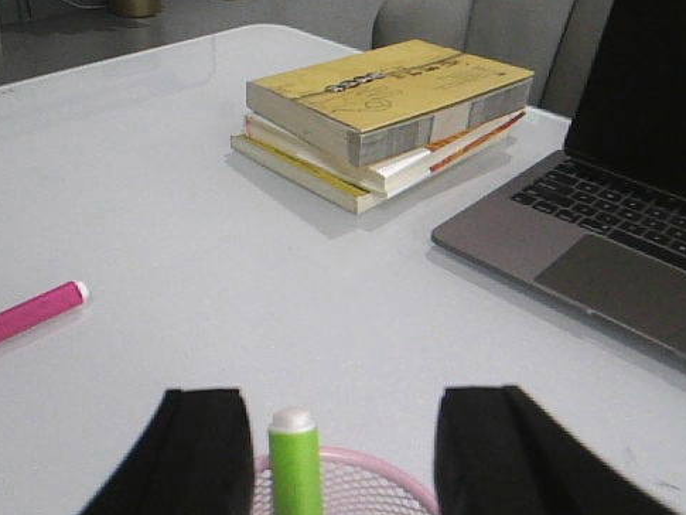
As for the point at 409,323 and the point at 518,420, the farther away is the point at 409,323.
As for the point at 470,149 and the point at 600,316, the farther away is the point at 470,149.
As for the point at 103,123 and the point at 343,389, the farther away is the point at 103,123.
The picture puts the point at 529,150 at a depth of sixty-five centimetres.
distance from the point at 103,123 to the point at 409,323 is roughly thirty-eight centimetres
